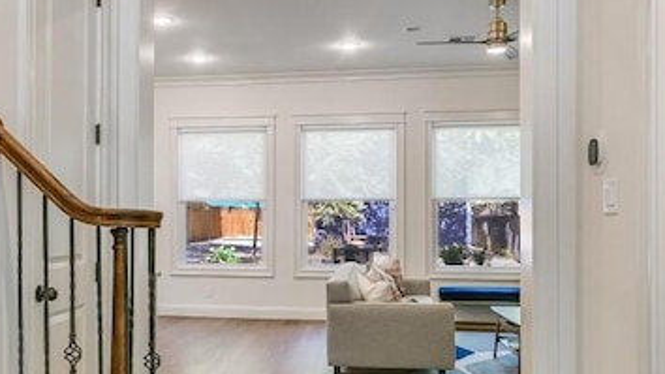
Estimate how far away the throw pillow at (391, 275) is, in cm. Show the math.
Endpoints: (376, 253), (405, 294)
Actual size ≈ 42.1 cm
Apparent size = √((405 - 376)² + (294 - 253)²) = 50 px
Focal length ≈ 650 px
Distance = focal length · actual size / apparent size = 650 · 42.1 / 50 = 547.3 cm
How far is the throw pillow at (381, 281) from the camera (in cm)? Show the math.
Endpoints: (361, 287), (400, 287)
Actual size ≈ 29.8 cm
Apparent size = 400 - 361 = 39 px
Distance = focal length · actual size / apparent size = 650 · 29.8 / 39 = 496.7 cm
